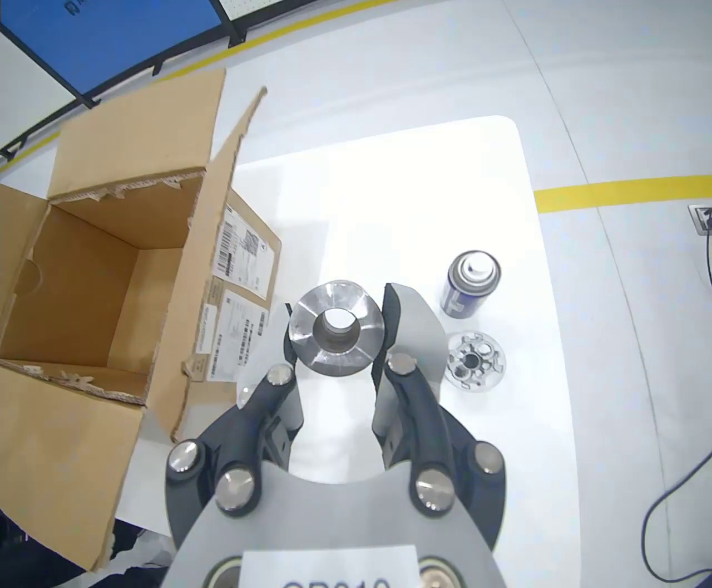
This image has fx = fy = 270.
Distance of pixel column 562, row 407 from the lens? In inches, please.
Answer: 10.5
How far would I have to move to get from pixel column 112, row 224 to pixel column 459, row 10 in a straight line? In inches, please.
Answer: 80.5
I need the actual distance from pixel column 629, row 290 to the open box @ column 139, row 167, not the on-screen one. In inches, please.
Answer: 48.8
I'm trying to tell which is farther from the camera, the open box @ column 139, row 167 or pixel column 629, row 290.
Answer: pixel column 629, row 290
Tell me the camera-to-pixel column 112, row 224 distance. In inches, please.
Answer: 15.6
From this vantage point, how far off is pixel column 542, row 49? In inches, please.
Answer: 45.9
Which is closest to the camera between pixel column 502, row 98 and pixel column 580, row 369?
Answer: pixel column 580, row 369
